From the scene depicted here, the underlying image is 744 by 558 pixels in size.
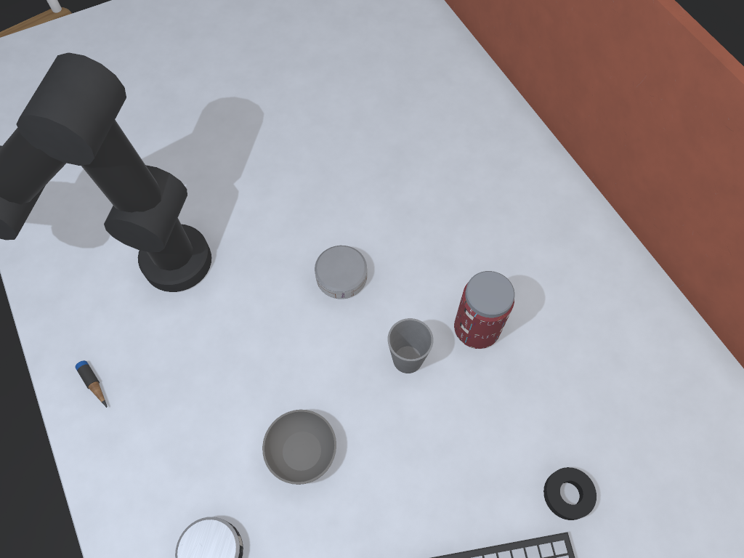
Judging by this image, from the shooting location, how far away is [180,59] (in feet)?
4.224

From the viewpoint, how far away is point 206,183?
115.3cm

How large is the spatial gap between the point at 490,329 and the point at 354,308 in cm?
23.1

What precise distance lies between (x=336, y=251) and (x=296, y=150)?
250 mm

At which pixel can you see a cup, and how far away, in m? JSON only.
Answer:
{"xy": [410, 344], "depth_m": 1.004}

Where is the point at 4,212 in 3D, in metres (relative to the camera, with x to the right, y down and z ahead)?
(-0.469, -0.085, 0.821)

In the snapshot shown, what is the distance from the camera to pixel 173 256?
1.002 m

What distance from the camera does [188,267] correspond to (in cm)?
103.8

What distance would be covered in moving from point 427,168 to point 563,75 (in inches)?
10.94

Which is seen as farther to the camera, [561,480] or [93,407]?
[93,407]

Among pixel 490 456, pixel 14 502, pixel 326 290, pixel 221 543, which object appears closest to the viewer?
pixel 221 543

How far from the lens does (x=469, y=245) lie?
109.5 centimetres

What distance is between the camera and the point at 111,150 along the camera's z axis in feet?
2.573

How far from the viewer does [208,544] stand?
85.3 cm

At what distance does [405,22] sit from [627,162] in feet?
1.861

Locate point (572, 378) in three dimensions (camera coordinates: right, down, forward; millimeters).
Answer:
(308, 154, 989)

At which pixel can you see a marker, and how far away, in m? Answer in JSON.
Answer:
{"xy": [90, 380], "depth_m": 0.971}

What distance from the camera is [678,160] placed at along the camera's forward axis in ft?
3.058

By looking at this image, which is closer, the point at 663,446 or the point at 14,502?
the point at 663,446
